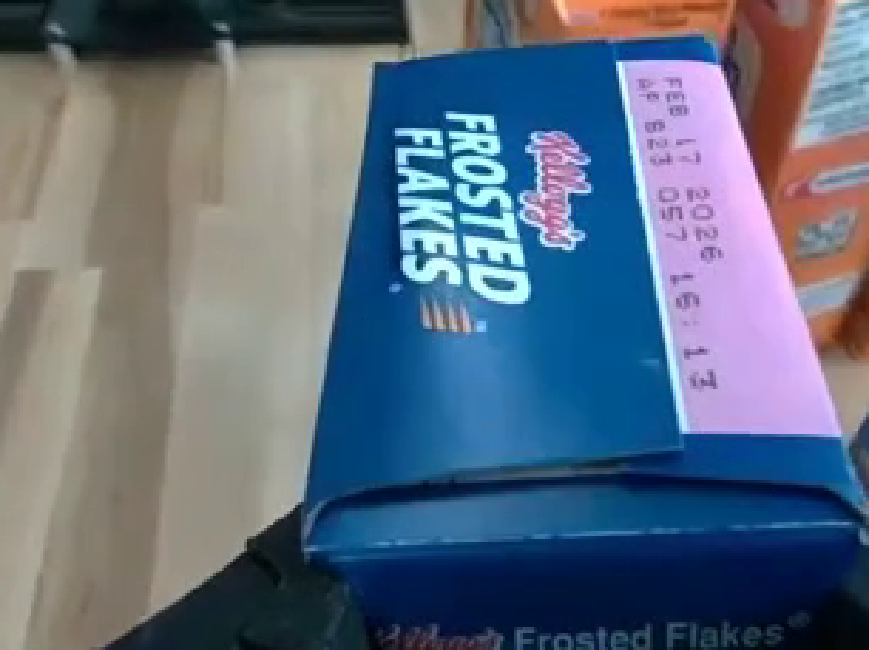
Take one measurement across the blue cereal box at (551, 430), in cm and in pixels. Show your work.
Real size ≈ 4.1 cm
Edge pixels: (316, 430), (836, 430)
Size in pixels = 836 - 316 = 520 px
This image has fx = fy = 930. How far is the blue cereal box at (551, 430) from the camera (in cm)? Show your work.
Depth = focal length * real size / size in pixels = 930 * 4.1 / 520 = 7.3 cm
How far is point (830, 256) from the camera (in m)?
0.23
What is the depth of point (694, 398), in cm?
7.4
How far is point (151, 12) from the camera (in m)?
0.63
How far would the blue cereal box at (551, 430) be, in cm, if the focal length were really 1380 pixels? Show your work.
Depth = focal length * real size / size in pixels = 1380 * 4.1 / 520 = 10.9 cm
